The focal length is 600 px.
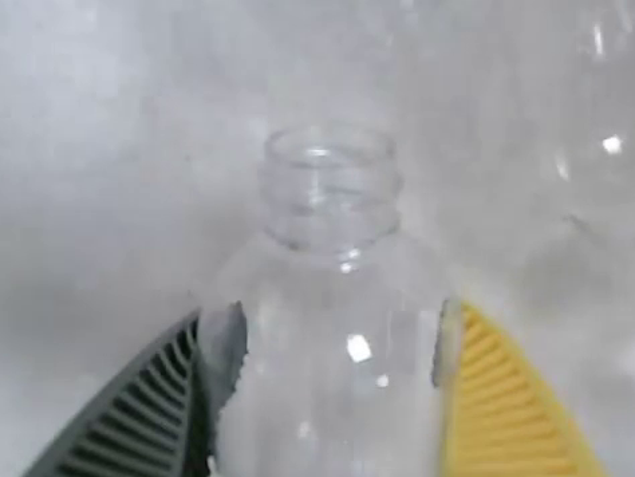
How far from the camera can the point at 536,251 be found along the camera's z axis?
132mm

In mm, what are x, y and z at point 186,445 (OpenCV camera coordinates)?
(-25, 40, 118)

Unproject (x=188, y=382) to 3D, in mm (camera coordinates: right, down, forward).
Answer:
(-28, 32, 133)

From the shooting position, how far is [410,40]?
0.380ft

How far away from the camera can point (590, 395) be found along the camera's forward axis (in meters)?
0.148

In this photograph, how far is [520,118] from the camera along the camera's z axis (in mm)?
122

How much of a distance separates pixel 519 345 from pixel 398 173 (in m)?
0.051

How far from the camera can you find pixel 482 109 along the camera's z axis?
12.1cm

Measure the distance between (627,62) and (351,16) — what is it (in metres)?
0.054

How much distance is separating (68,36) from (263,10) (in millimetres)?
37

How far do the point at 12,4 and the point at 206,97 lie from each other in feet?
0.128

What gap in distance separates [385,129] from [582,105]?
0.039m

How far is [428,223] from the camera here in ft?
0.426

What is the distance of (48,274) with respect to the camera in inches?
5.27

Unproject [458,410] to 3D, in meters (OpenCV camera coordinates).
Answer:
(0.029, 0.035, 0.126)

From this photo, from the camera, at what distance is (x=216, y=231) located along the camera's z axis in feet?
0.426

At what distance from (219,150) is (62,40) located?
0.036 metres

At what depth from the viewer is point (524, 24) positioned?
0.115 metres
